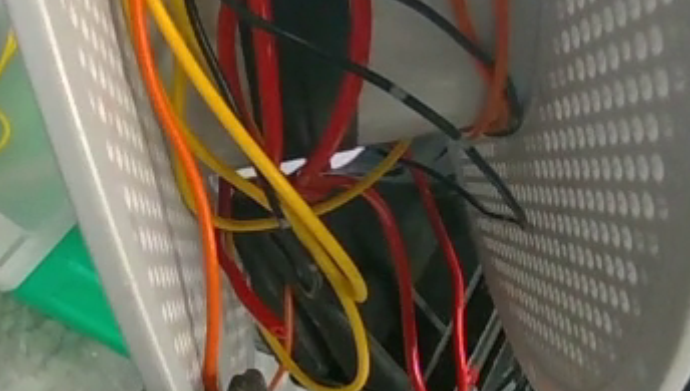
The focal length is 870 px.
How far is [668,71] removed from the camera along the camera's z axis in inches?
4.83

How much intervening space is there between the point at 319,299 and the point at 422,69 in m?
0.07

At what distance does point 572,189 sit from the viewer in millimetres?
157

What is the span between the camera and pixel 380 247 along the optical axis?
23.3 centimetres

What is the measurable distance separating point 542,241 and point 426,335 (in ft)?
0.26

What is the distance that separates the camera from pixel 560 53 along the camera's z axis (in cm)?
16.0

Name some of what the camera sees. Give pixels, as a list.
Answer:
- thin orange cable (209, 261)

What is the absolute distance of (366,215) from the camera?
0.746ft

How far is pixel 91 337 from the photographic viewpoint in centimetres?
43.3

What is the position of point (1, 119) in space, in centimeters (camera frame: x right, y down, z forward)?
(-16.9, -3.8, 41.5)

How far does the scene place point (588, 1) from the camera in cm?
14.5

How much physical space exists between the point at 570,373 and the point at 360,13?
0.08 m

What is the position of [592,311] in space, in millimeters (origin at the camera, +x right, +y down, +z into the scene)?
(42, 20, 152)

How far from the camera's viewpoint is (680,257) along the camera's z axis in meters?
0.12

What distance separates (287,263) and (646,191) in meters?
0.10
